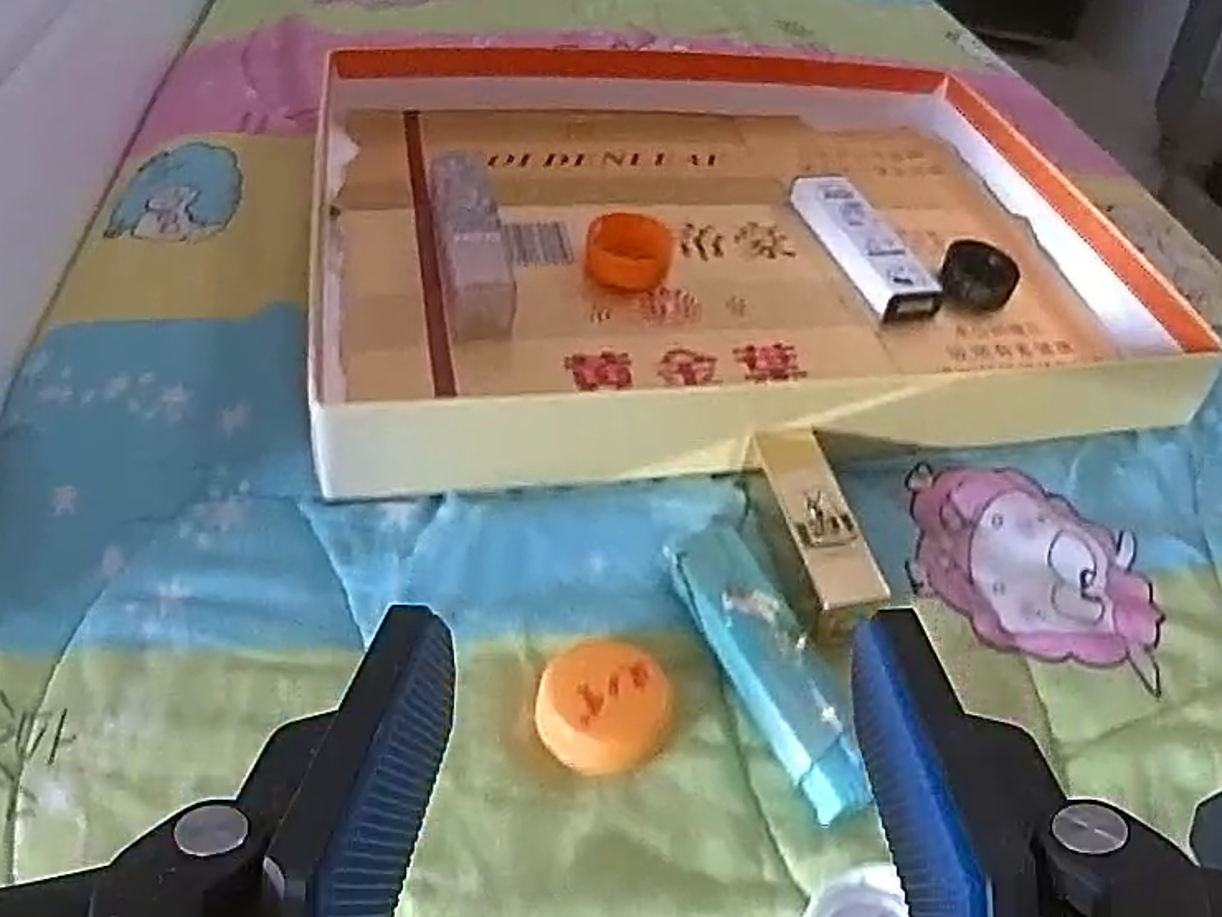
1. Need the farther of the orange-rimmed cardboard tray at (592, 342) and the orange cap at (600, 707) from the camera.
The orange-rimmed cardboard tray is the farther one.
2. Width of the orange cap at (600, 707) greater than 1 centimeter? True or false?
true
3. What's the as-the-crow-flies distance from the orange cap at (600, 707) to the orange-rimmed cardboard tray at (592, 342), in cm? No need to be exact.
Somewhere around 14 centimeters.
